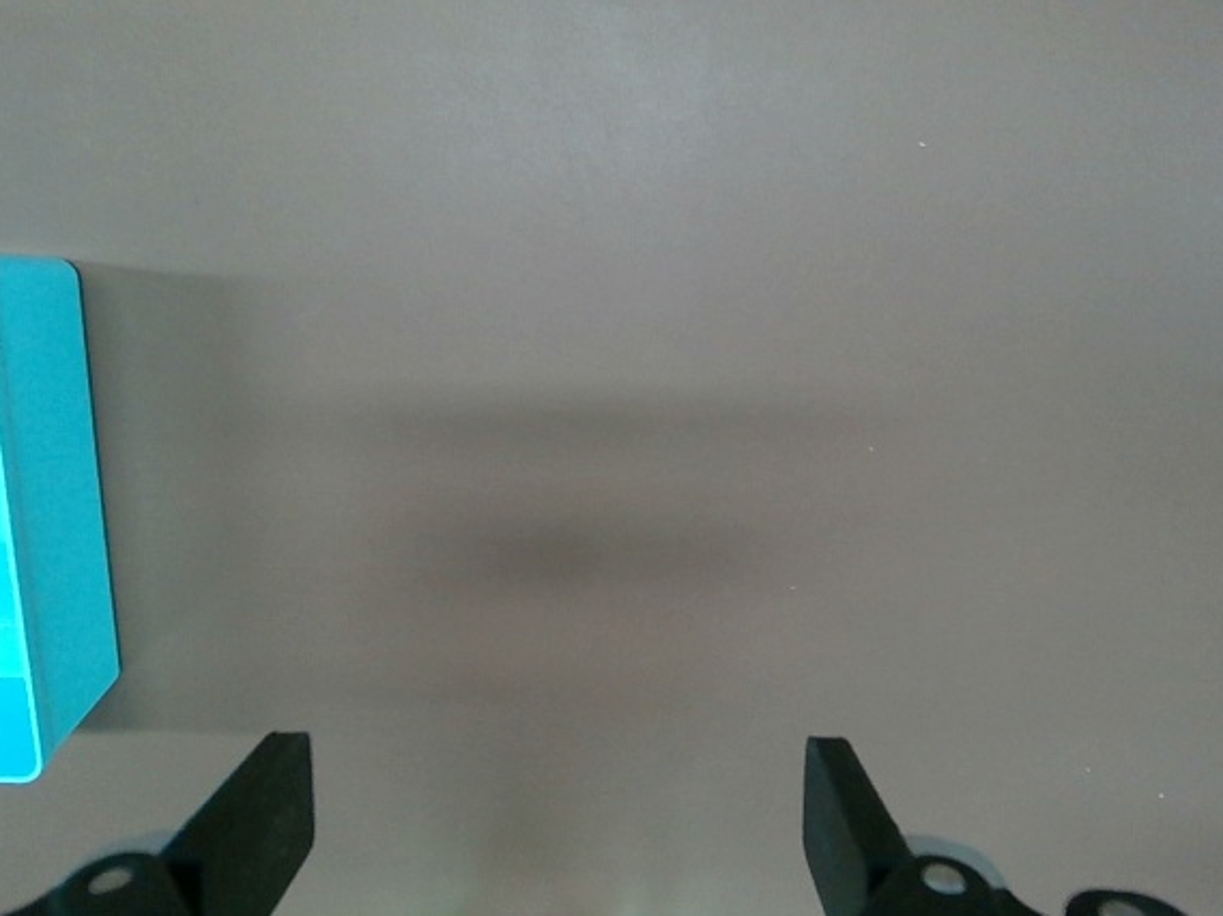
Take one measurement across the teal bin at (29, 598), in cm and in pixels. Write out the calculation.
Physical span ≈ 32.3 cm
Edge pixels: (19, 259), (19, 781)
Apparent span = 781 - 259 = 522 px
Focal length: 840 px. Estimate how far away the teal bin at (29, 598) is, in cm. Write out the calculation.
Depth = focal length * physical span / apparent span = 840 * 32.3 / 522 = 52.0 cm
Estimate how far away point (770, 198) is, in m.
0.516
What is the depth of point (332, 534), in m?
0.576
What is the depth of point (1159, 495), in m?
0.568
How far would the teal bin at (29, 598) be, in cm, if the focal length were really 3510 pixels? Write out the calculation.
Depth = focal length * physical span / apparent span = 3510 * 32.3 / 522 = 217.2 cm
